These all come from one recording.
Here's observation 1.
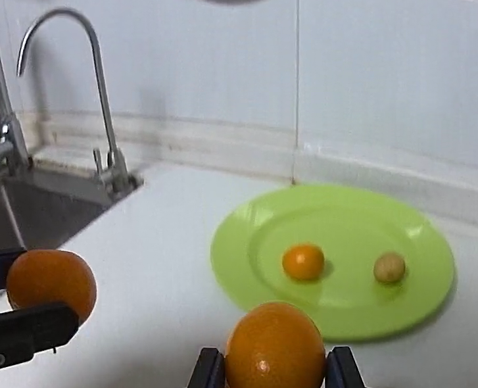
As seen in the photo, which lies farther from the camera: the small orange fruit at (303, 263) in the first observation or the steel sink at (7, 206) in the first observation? the steel sink
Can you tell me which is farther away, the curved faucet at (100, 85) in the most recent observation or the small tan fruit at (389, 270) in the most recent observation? the curved faucet
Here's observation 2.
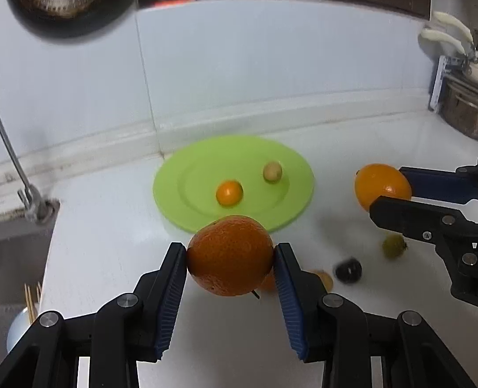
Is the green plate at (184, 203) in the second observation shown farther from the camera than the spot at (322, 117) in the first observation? no
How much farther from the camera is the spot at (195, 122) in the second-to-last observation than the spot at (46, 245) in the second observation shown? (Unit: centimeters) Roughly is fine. 24 centimeters
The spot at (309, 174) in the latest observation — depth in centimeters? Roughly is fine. 36 centimeters
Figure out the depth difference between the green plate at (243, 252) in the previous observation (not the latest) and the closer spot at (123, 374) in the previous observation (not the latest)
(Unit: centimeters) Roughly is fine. 10 centimeters
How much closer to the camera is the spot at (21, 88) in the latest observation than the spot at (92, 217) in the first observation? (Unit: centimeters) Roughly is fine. 18 centimeters
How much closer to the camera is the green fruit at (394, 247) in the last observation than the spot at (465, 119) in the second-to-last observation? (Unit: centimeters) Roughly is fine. 11 centimeters
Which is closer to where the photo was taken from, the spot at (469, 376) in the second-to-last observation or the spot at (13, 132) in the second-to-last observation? the spot at (469, 376) in the second-to-last observation
